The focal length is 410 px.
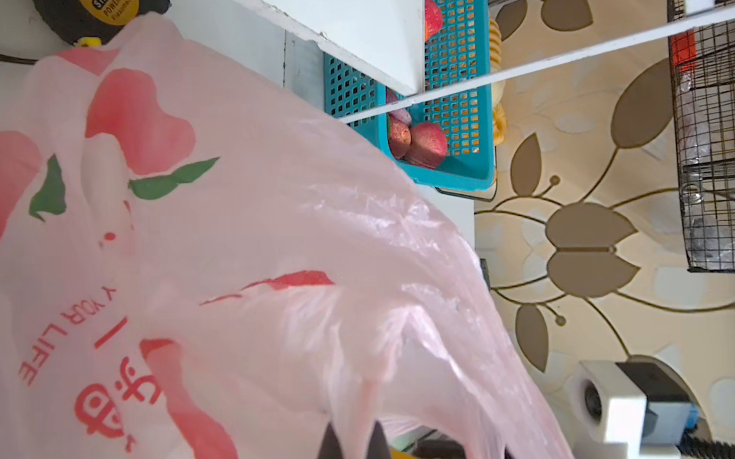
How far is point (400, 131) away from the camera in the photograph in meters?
0.496

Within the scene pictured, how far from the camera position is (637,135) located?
0.675 meters

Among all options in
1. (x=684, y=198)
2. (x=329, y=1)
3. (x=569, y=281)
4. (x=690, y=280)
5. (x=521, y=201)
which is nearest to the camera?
(x=329, y=1)

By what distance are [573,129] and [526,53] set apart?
0.174 metres

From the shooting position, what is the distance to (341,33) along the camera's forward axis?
24.5 cm

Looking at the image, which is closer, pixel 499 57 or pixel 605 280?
pixel 605 280

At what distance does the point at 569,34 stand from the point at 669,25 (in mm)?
620

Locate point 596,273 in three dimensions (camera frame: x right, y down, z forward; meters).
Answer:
(0.383, 0.067, 0.705)

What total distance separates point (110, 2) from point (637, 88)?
74.4 cm

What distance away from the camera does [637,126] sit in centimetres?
67.7

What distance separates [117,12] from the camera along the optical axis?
0.262m

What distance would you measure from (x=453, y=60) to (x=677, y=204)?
1.316 ft

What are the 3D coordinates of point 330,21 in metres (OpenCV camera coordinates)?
(-0.022, -0.116, 0.238)

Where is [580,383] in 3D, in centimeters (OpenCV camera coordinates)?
(12.3, 8.3, 24.5)

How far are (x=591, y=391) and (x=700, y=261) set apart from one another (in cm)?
38.4

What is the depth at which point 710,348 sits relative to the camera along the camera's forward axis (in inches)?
24.09

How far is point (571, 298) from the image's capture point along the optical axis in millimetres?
729

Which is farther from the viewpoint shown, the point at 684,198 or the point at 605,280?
the point at 605,280

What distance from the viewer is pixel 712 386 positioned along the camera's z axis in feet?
1.998

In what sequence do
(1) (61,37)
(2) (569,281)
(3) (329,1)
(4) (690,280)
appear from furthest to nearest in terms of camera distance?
(2) (569,281) > (4) (690,280) > (1) (61,37) > (3) (329,1)

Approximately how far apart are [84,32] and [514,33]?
2.525 feet

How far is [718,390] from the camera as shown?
60.5 centimetres
